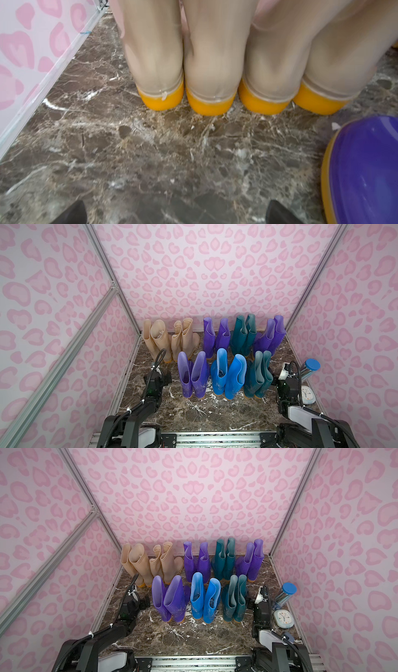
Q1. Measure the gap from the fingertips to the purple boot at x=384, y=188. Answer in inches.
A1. About 6 inches

